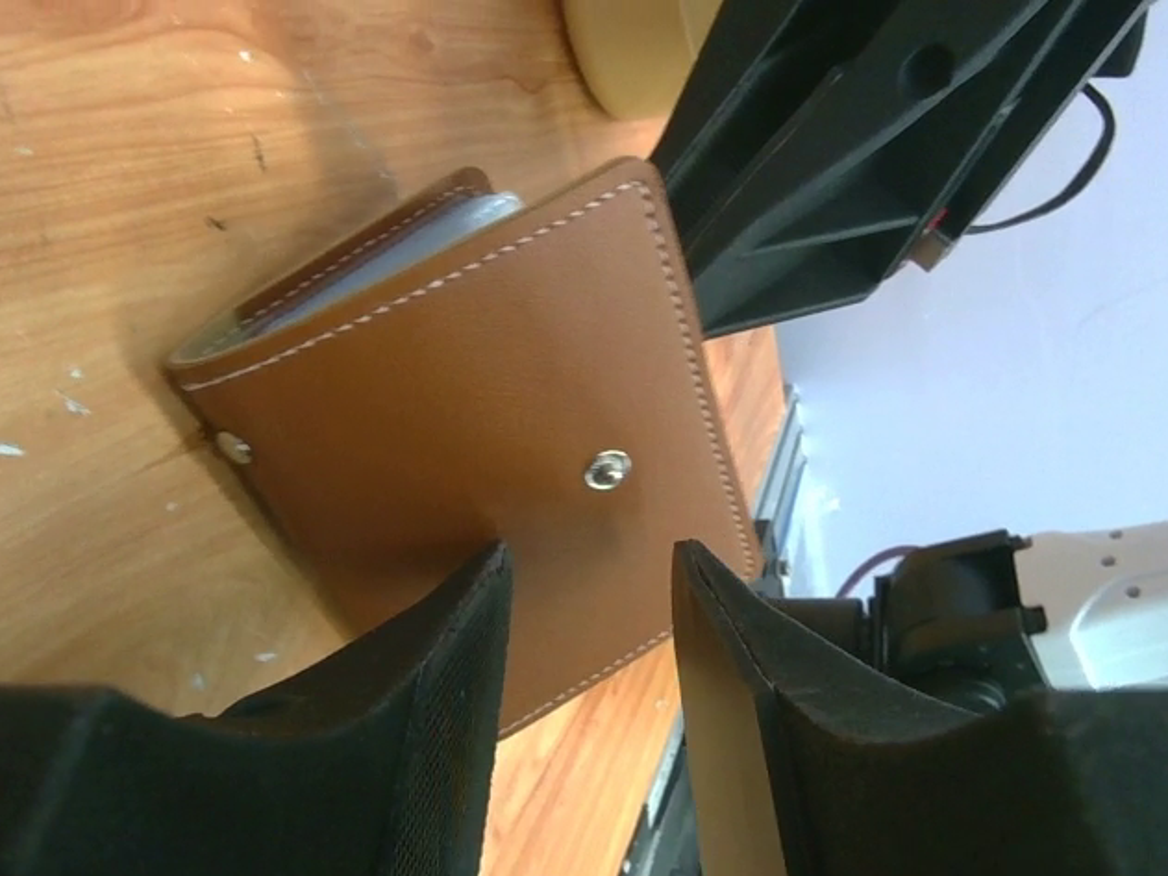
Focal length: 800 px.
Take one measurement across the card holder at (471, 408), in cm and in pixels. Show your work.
Actual size: about 9.9 cm
Edge pixels: (379, 220), (643, 651)
Size in pixels = sqrt((643 - 379)^2 + (651 - 220)^2) = 505 px
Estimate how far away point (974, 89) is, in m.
0.155
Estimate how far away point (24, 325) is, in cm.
10.4
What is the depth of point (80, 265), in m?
0.112
